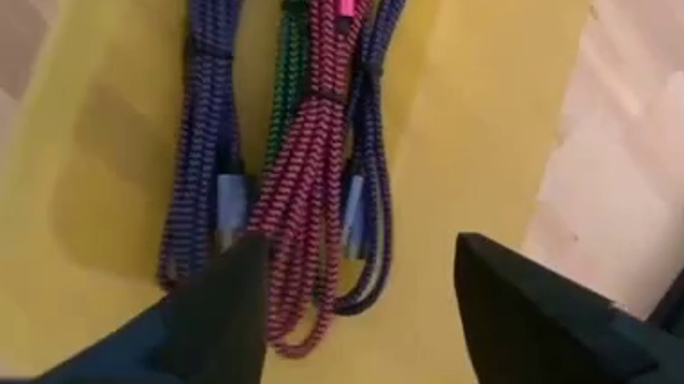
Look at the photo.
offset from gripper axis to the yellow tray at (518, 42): 3 in right and 1 in up
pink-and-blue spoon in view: Nope
